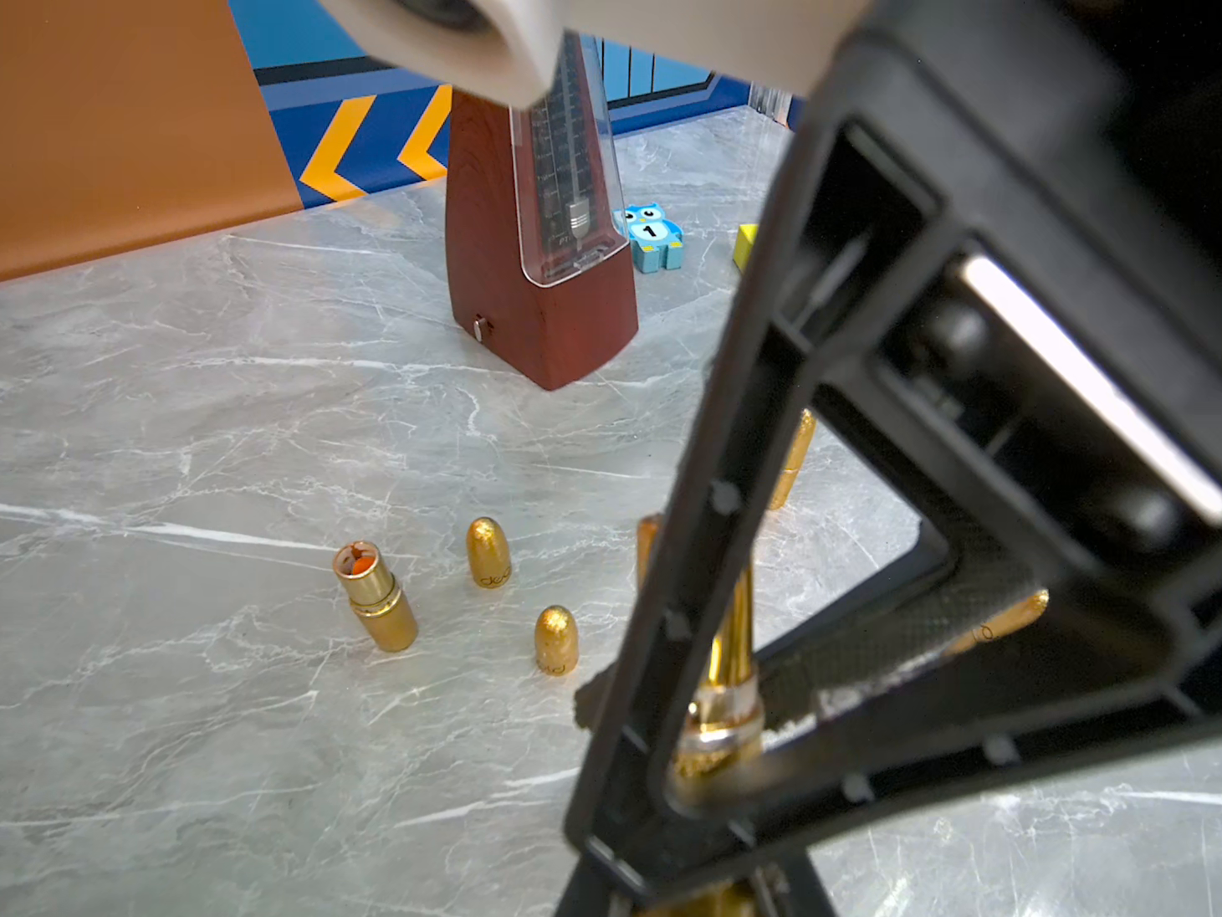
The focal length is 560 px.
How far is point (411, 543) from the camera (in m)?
0.289
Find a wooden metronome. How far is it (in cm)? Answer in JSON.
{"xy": [537, 245], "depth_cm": 31.5}
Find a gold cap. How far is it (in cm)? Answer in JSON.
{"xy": [487, 541], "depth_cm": 25.7}
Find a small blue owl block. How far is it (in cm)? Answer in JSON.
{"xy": [654, 232], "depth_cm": 46.7}
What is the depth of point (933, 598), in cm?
9.2
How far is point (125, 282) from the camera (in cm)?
37.2
